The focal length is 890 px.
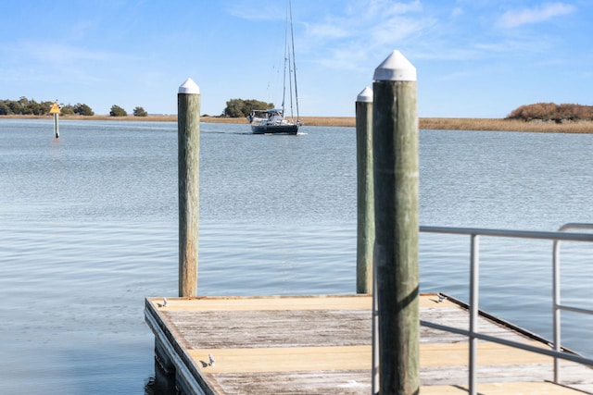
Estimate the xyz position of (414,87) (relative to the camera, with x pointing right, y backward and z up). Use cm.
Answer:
(60, -452, 56)

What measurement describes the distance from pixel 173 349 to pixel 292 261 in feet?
28.6

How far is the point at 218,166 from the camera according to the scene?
50.6 meters

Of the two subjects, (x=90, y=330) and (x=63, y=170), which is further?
(x=63, y=170)

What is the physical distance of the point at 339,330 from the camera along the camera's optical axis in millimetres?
7980

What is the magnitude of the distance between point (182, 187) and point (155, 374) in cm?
203

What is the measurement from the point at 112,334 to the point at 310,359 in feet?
16.4

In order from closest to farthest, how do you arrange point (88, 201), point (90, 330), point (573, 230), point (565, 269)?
1. point (90, 330)
2. point (565, 269)
3. point (573, 230)
4. point (88, 201)

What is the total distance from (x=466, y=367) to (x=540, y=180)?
34753 mm

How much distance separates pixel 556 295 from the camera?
5.91 m

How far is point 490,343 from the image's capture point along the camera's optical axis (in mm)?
7520

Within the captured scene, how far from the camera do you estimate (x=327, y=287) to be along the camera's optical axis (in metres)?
13.9

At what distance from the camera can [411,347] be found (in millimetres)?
4660

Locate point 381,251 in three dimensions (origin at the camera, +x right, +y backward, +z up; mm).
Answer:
(436, -4594, -276)

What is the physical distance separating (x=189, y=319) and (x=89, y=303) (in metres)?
4.83

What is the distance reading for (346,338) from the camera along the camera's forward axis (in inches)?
302

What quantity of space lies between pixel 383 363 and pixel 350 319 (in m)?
3.80

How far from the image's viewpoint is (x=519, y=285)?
14.0 meters

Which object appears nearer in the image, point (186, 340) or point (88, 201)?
point (186, 340)

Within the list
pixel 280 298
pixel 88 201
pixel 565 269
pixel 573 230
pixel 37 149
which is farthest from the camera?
pixel 37 149

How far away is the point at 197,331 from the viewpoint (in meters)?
7.93

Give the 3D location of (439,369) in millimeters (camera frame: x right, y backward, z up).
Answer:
(1054, -6578, -1269)

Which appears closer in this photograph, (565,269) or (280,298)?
(280,298)
